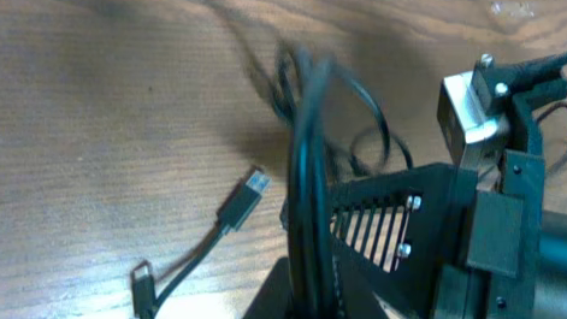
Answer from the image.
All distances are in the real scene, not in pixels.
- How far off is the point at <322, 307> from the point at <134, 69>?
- about 21.2 cm
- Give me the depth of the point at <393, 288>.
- about 14.4 cm
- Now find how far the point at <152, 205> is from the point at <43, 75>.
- about 9.2 cm
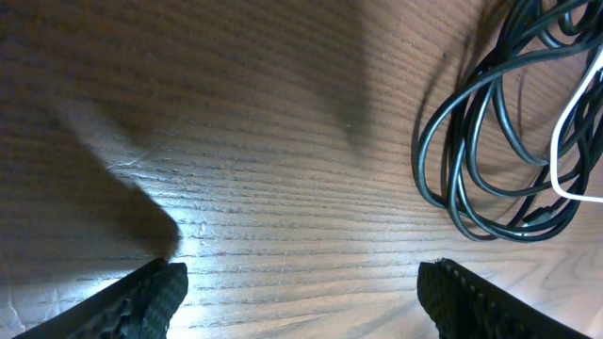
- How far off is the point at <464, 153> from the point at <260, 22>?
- about 12.8 cm
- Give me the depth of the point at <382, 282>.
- about 17.3 cm
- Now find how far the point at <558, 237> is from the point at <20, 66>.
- about 43.2 cm
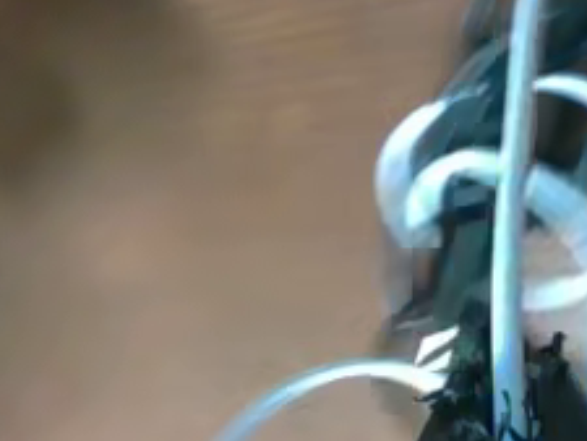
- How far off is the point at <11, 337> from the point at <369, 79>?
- about 23.8 cm
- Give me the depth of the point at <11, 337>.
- about 40.1 cm
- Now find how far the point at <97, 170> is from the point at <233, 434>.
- about 10.4 cm
